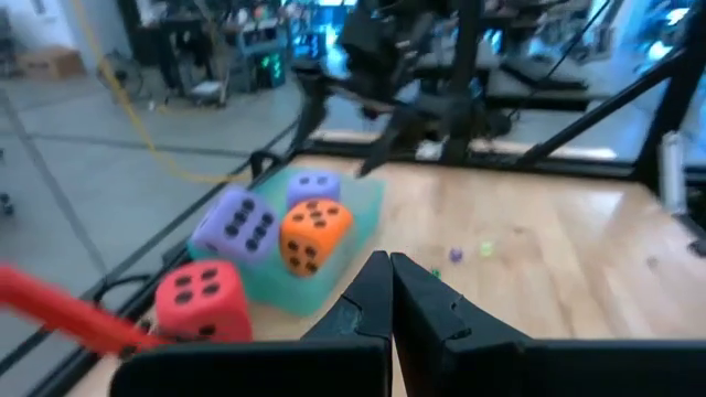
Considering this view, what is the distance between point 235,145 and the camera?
3094 mm

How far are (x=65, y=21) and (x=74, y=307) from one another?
6.39 metres

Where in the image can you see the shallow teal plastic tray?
(364, 204)

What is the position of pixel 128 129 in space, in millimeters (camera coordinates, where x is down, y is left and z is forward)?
(-708, 2220, 3457)

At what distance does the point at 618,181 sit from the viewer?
2.266ft

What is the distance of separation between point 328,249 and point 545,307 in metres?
0.27

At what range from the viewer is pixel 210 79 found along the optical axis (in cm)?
434.4

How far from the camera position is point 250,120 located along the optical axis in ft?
11.90

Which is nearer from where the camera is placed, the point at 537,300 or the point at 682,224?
the point at 537,300

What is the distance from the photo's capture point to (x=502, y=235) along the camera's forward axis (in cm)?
54.8

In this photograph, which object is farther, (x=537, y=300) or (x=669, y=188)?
(x=669, y=188)

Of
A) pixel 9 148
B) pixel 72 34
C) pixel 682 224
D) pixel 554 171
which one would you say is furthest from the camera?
pixel 72 34

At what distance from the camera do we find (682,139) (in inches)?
24.73

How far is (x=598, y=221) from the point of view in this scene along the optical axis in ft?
1.90

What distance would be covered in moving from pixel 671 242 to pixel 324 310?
52.1cm

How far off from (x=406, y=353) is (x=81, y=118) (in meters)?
4.77

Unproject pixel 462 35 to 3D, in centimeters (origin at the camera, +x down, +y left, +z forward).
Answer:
(-29.2, -18.8, 62.4)

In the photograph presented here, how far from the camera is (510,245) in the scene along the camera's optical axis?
52.9 cm
